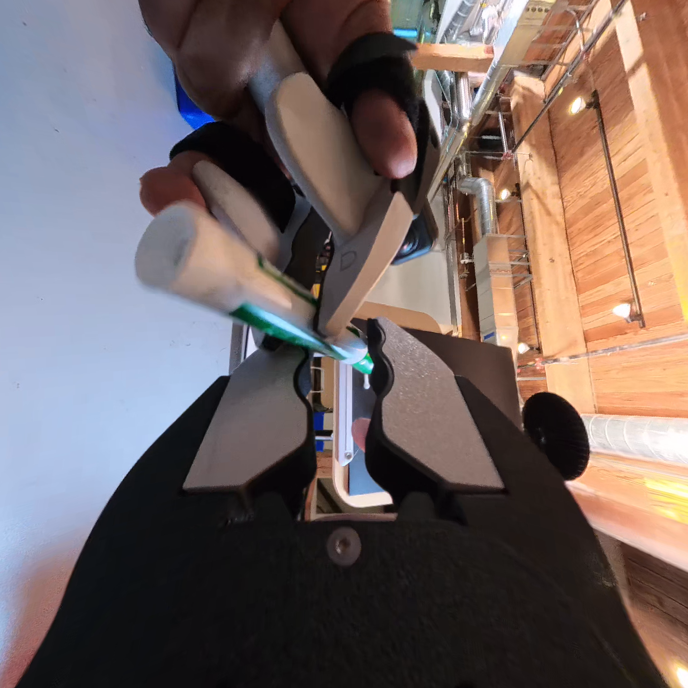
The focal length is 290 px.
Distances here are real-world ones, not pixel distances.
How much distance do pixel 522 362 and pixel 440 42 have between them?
4996mm

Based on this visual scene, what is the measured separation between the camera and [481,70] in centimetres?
370.7

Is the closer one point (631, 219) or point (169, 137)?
point (169, 137)

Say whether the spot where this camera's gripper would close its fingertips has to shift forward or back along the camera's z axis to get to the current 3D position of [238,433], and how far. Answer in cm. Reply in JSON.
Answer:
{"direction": "back", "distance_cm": 6.9}

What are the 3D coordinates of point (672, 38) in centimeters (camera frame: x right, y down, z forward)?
(243.6, -226.6, 214.4)

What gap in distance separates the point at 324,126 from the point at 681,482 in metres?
2.675

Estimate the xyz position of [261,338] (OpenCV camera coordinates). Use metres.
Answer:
(-0.029, -0.002, 0.101)

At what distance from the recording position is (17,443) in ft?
0.400

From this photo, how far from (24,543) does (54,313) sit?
10.3 centimetres

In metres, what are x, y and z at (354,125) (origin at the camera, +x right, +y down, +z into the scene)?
(0.003, -0.071, 0.094)

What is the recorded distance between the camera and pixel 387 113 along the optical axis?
9.0 centimetres

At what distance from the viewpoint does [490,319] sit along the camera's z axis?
3.267 metres

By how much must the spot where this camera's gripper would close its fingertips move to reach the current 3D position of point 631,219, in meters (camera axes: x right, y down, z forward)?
(2.530, -1.091, 2.398)

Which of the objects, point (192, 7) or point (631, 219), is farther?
point (631, 219)

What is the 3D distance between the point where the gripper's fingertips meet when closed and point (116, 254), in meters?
0.150

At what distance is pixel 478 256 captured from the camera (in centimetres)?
357.4

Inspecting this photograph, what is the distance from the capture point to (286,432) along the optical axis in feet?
0.245

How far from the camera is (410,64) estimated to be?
9.3 centimetres

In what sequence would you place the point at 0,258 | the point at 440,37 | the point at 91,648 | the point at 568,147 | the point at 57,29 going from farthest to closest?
the point at 440,37
the point at 568,147
the point at 57,29
the point at 0,258
the point at 91,648

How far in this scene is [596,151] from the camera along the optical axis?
9.480 ft

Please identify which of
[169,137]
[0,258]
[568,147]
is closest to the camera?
[0,258]

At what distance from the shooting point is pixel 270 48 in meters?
0.102

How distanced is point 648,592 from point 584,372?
1.829 meters

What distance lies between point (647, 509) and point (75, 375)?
2883 mm

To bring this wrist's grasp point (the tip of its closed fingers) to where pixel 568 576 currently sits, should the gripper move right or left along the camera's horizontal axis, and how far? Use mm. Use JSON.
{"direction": "right", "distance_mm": 39}

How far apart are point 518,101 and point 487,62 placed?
2.105 ft

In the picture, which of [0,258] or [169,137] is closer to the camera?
[0,258]
